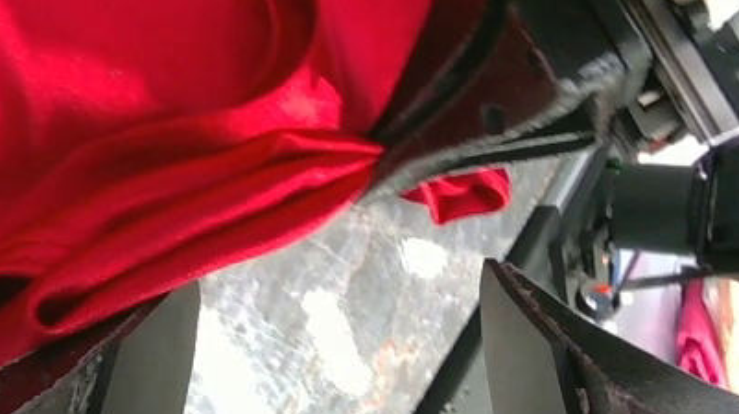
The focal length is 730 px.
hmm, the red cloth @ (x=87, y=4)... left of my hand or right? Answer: left
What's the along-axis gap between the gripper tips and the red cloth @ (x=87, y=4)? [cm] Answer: 5.3 centimetres
